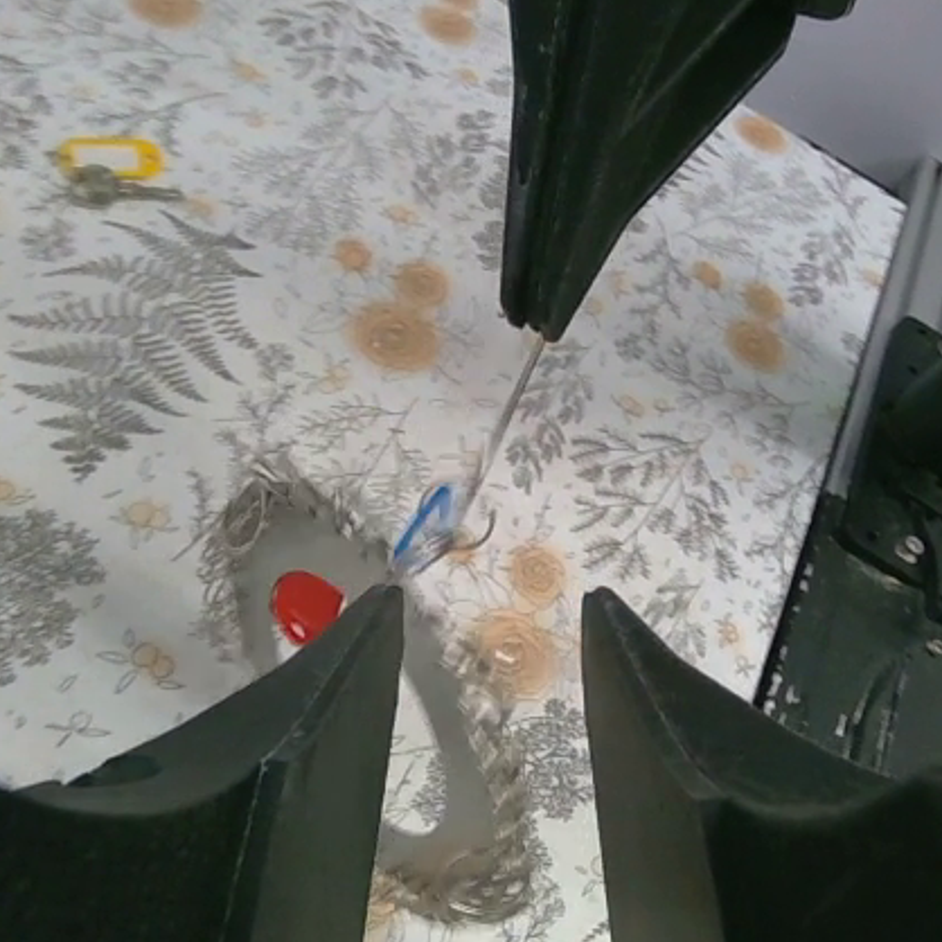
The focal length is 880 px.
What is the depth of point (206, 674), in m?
0.33
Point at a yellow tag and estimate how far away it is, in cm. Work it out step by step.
Position in the image: (134, 161)
Edge pixels: (57, 158), (163, 158)
Size in pixels = 163 - 57 = 106 px
Real size ≈ 5.0 cm
Distance from the camera = focal length · real size / size in pixels = 880 · 5.0 / 106 = 41.5 cm
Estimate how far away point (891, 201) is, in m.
0.66
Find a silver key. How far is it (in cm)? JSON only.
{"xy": [93, 185], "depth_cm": 43.2}
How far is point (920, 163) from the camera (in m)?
0.70
